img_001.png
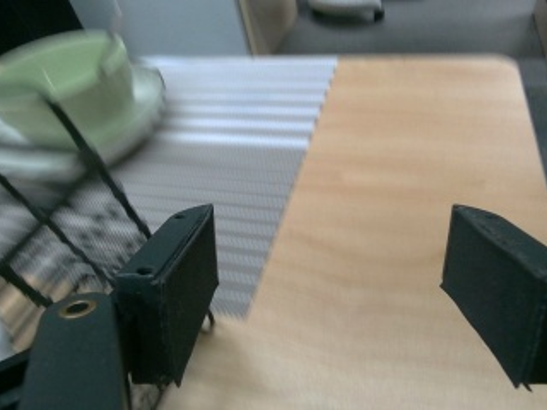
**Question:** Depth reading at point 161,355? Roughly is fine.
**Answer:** 71 millimetres.

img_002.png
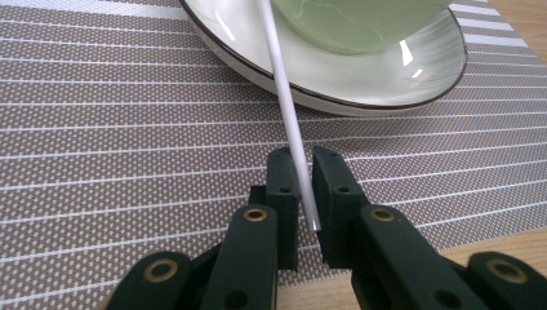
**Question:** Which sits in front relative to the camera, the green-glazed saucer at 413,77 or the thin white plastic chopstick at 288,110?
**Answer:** The thin white plastic chopstick.

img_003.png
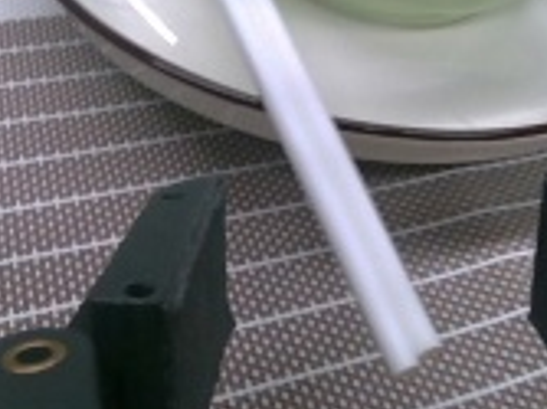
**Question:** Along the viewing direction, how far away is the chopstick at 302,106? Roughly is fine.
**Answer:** 123 millimetres.

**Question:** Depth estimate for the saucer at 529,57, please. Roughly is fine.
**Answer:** 183 millimetres.

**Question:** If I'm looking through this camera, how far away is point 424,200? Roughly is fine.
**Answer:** 160 millimetres.

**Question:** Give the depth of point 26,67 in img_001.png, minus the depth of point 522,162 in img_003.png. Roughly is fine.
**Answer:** 187 millimetres.

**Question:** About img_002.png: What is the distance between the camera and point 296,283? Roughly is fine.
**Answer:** 109 millimetres.

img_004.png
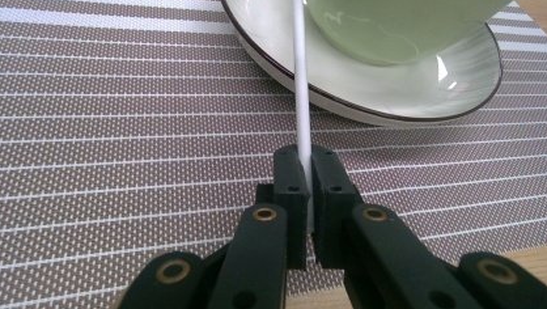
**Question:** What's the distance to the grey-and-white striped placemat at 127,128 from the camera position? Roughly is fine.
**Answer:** 133 millimetres.

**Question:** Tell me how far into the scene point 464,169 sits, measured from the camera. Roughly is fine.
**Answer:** 163 millimetres.

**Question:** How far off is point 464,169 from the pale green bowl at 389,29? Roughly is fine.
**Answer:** 92 millimetres.

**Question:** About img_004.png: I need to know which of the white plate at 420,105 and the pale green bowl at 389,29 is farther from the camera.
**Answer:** The white plate.

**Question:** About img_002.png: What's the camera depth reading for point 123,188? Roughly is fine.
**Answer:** 111 millimetres.

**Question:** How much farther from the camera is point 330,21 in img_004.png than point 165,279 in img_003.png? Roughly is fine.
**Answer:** 80 millimetres.

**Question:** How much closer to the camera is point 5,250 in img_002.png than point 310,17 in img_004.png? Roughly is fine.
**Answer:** 91 millimetres.

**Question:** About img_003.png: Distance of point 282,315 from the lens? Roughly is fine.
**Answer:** 139 millimetres.

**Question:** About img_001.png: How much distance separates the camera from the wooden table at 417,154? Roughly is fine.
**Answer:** 272 millimetres.

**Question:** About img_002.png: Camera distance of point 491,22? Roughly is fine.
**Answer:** 268 millimetres.

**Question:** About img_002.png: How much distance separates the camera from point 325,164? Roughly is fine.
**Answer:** 90 millimetres.

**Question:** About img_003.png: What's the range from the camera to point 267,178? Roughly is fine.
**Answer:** 161 millimetres.

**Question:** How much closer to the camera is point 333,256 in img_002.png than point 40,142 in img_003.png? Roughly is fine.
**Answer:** 82 millimetres.

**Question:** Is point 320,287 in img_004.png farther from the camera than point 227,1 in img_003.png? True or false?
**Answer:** False.

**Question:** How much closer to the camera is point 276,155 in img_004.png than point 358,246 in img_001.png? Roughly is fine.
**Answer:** 126 millimetres.

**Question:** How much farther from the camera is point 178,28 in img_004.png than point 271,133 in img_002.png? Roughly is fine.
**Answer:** 32 millimetres.

